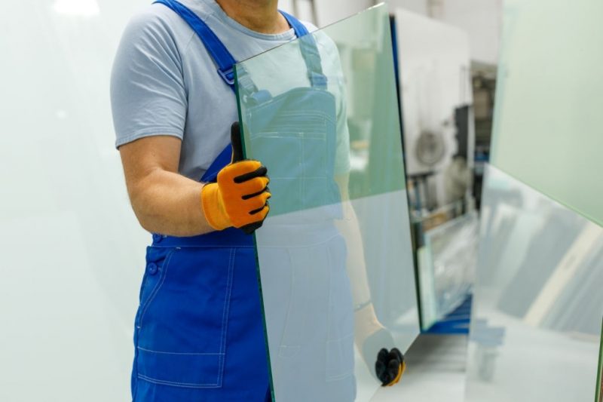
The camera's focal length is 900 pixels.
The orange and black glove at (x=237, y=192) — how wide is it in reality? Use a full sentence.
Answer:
From the image, the width of the orange and black glove at (x=237, y=192) is estimated at 0.12 meters.
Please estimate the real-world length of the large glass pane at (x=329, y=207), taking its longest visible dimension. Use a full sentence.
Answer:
At its longest, the large glass pane at (x=329, y=207) measures roughly 0.75 meters.
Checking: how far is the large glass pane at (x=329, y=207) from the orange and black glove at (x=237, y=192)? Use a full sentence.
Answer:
The actual distance between the large glass pane at (x=329, y=207) and the orange and black glove at (x=237, y=192) is close to 0.31 meters.
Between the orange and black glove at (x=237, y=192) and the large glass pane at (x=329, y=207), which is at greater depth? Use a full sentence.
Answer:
Out of the orange and black glove at (x=237, y=192) and the large glass pane at (x=329, y=207), the one further from the camera is the large glass pane.
